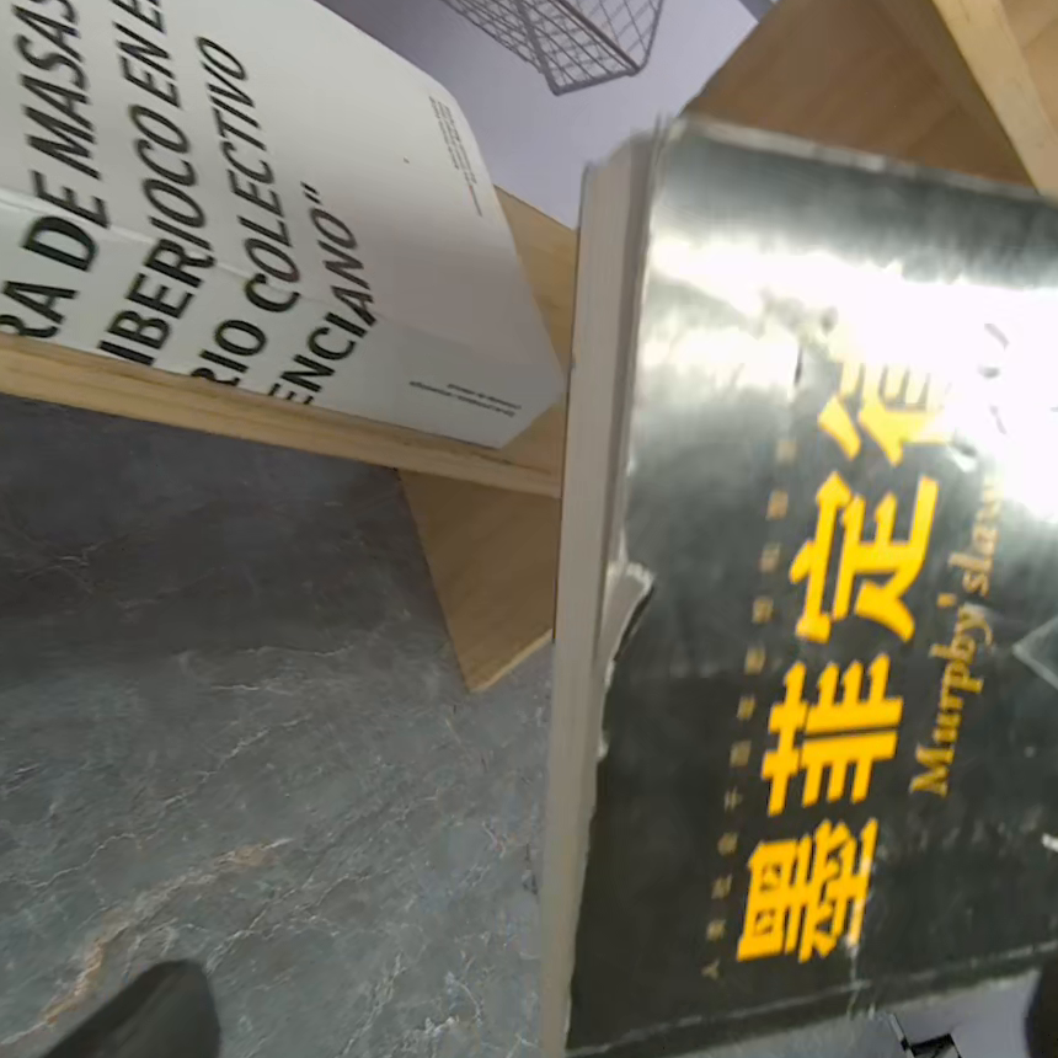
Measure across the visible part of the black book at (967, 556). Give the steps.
Physical size ≈ 13.6 cm
Endpoints: (869, 1009), (1045, 200)
Size in pixels = √((1045 − 869)² + (1009 − 200)²) = 828 px
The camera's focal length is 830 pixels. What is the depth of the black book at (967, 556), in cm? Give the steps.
Depth = focal length × physical size ÷ size in pixels = 830 × 13.6 ÷ 828 = 13.6 cm
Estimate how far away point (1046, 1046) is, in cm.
9.0
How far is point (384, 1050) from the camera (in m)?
0.399
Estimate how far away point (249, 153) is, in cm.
24.6
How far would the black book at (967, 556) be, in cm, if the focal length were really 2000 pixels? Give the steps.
Depth = focal length × physical size ÷ size in pixels = 2000 × 13.6 ÷ 828 = 32.9 cm
